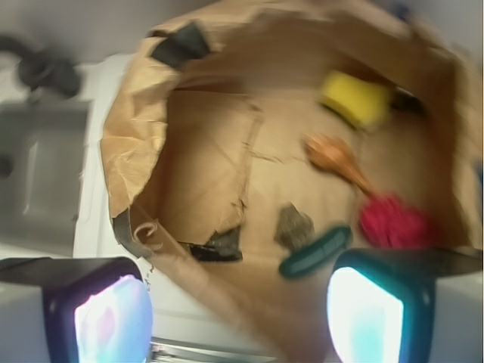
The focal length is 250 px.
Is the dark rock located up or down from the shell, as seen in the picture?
Down.
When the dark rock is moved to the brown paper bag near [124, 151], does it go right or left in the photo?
Left.
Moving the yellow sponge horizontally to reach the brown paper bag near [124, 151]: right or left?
Left.
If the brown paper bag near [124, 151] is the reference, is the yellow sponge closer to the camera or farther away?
Farther.
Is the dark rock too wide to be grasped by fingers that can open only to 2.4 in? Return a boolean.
False
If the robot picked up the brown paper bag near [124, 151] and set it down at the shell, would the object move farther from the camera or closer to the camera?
Farther.
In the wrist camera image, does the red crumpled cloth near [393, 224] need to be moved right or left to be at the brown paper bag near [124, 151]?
Left.
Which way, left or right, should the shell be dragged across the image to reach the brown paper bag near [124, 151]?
Left.
